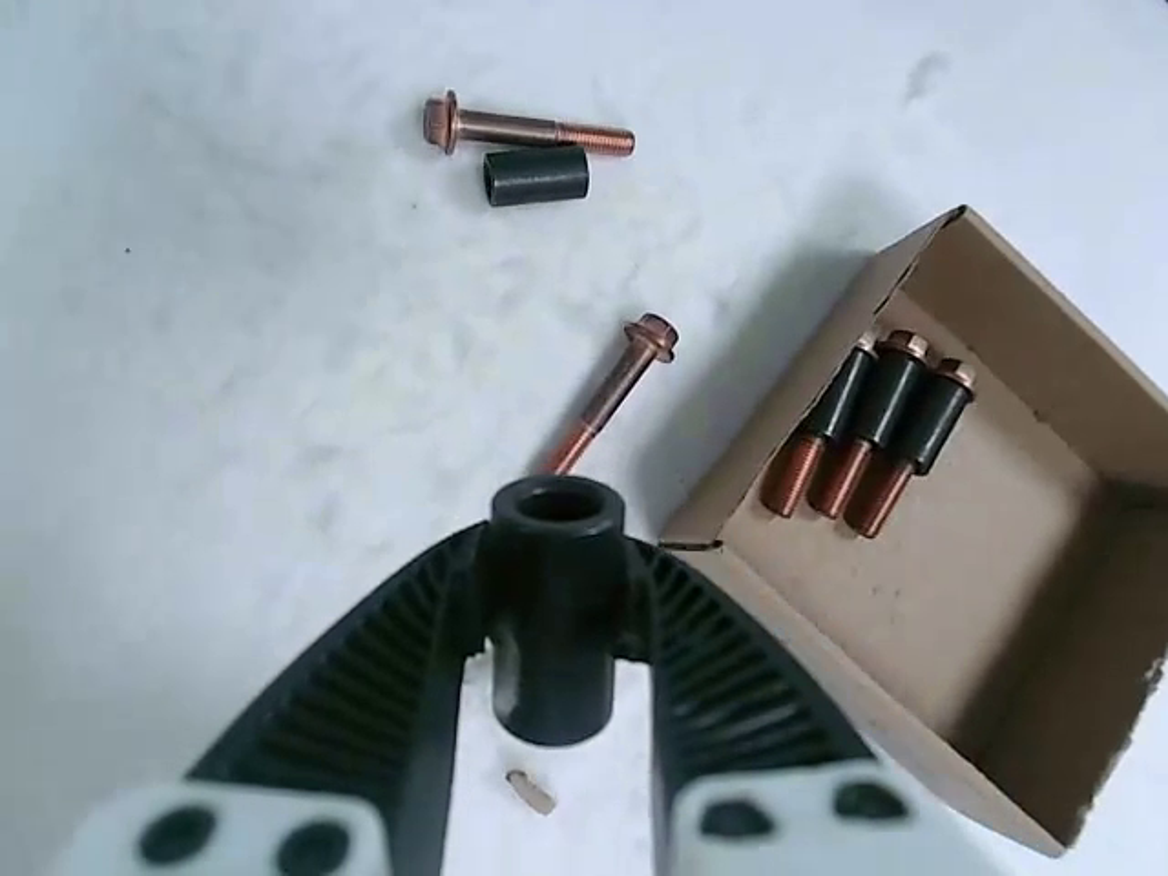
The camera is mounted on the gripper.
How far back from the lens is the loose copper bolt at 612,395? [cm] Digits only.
27.6
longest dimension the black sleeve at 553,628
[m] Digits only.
0.041
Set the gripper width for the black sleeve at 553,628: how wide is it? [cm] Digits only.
2.2
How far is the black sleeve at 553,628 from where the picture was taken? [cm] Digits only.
11.7
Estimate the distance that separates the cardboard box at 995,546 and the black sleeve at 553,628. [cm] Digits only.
24.9
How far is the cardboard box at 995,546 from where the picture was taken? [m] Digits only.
0.312
